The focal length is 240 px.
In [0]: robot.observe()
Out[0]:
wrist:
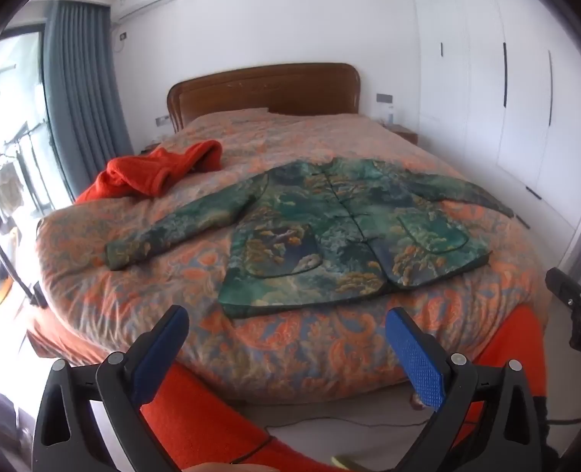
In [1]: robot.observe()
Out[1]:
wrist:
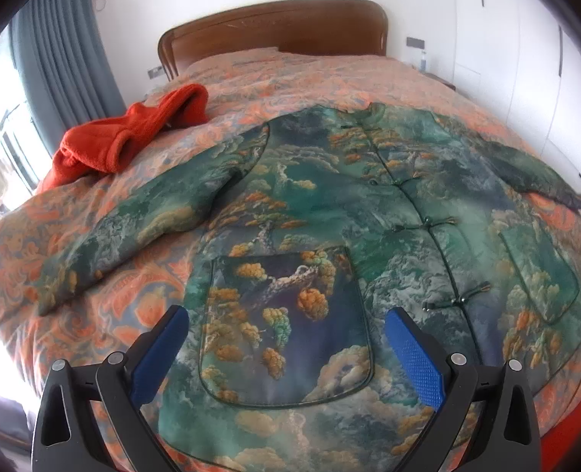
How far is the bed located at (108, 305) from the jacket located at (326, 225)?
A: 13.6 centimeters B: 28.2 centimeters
B
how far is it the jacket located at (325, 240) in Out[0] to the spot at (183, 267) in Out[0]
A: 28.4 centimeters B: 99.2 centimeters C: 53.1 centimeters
A
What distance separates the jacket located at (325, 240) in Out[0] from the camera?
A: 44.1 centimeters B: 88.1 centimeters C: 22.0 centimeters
A
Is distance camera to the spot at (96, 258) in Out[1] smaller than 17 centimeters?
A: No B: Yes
A
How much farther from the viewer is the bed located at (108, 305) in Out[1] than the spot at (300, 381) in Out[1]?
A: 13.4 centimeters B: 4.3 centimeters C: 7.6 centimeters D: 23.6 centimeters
C
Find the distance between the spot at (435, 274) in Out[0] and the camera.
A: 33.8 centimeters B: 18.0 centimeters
A
